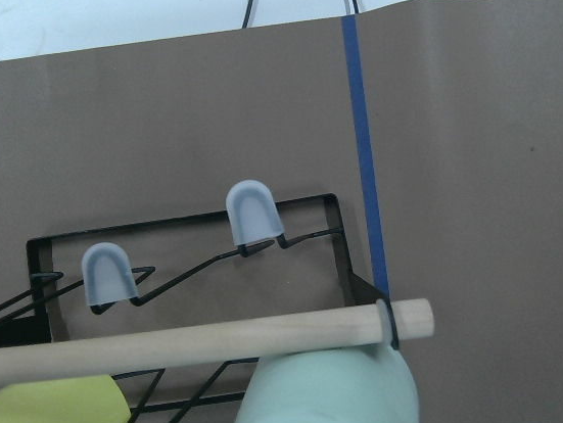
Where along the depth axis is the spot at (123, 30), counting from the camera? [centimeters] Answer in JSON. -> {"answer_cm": 46.6}
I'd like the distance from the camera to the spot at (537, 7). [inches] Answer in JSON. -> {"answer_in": 13.7}
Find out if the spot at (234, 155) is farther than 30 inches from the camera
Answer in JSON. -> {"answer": false}
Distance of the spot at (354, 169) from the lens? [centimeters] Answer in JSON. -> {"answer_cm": 34.9}
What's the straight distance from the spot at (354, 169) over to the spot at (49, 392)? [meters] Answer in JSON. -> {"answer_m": 0.237}
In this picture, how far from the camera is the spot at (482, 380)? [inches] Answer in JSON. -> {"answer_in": 13.2}
